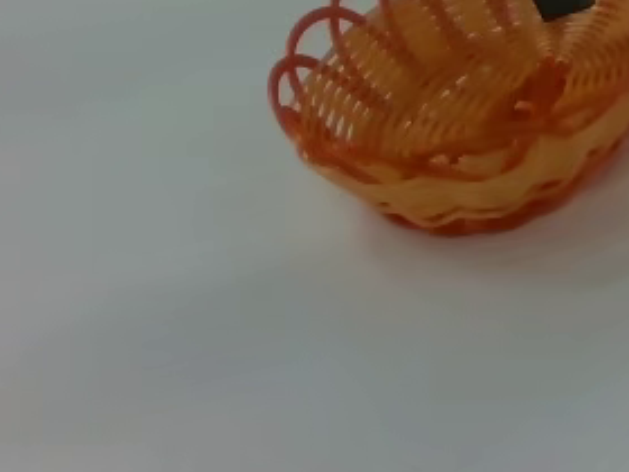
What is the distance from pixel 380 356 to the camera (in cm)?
33.5

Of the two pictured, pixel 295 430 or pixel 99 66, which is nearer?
pixel 295 430

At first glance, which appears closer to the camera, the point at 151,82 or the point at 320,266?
the point at 320,266

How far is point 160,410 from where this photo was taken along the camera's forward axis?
0.335m

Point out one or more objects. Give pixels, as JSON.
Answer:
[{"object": "basket", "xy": [452, 124]}]

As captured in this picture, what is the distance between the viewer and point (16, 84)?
53.2 centimetres

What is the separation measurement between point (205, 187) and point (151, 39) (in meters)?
0.137

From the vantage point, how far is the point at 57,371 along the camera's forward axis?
0.357 metres

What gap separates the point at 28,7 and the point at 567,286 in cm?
34.3

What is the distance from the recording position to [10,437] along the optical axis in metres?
0.339

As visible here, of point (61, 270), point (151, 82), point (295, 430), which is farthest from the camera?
point (151, 82)

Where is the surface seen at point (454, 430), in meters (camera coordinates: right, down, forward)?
(0.031, 0.043, 0.306)

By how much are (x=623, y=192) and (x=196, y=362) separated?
0.415 feet

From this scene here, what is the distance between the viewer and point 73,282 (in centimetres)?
39.5

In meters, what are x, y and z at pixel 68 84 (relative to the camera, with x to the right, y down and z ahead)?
(-0.092, -0.058, 0.522)

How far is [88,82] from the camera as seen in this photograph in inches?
20.51

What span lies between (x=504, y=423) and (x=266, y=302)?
0.087m

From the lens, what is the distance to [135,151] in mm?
461
